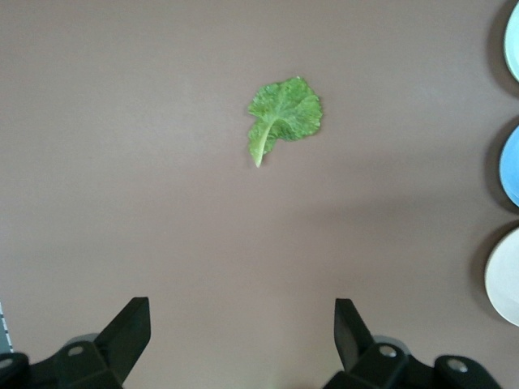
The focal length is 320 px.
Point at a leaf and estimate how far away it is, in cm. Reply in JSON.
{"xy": [287, 109], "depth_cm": 56.6}
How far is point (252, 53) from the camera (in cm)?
56.8
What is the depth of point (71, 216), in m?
0.648
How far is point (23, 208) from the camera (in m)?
0.652
